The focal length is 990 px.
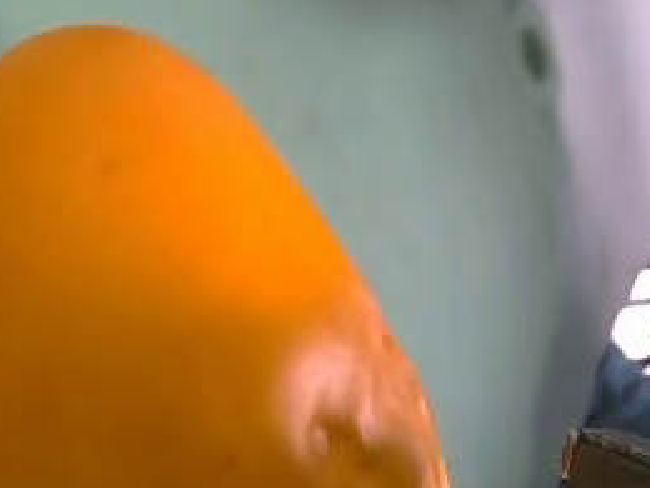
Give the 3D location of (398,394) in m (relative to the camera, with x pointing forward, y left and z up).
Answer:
(0.093, -0.007, -0.014)

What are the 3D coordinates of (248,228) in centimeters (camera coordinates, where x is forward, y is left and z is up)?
(8.7, 0.7, 0.1)

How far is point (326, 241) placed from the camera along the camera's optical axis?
0.310 feet

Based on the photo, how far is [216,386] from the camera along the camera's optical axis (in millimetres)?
80

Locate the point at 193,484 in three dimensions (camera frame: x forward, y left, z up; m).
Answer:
(0.080, 0.011, -0.020)

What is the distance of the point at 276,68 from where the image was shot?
199 mm

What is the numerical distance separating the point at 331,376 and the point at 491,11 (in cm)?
22.2

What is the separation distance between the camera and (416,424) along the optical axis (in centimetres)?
9.4

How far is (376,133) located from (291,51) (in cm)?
3.1

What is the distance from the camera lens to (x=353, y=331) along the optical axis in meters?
0.090

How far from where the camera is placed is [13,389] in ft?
0.266

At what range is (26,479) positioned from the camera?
0.081 metres

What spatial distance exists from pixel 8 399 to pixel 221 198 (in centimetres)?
2.5

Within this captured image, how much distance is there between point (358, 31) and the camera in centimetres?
22.8

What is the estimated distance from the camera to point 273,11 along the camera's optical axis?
20.2cm
